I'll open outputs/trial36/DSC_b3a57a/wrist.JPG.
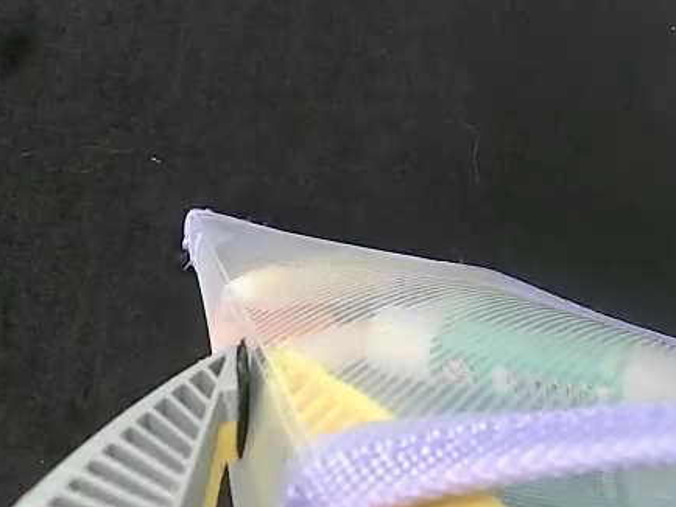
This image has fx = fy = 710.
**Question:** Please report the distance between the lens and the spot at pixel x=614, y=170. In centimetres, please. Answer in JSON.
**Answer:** {"value_cm": 31.6}

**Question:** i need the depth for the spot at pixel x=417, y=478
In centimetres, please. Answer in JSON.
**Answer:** {"value_cm": 9.0}

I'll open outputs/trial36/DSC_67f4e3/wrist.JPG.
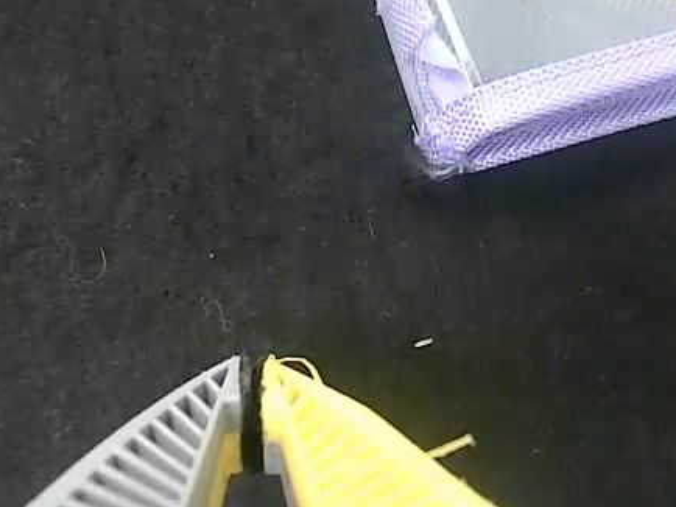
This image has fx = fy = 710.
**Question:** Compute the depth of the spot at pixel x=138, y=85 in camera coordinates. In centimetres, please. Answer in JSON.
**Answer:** {"value_cm": 17.7}

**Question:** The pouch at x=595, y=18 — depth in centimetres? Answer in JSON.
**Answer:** {"value_cm": 19.1}

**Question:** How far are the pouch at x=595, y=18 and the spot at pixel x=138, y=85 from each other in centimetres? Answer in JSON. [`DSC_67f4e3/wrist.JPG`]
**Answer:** {"value_cm": 12.1}

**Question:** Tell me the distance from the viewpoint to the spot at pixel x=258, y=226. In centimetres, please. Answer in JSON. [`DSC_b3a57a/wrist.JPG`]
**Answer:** {"value_cm": 27.7}

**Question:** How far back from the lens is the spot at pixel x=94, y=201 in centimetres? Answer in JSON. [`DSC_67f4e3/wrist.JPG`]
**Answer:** {"value_cm": 17.0}

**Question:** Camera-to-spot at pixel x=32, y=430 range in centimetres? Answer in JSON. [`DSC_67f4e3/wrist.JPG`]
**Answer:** {"value_cm": 15.5}

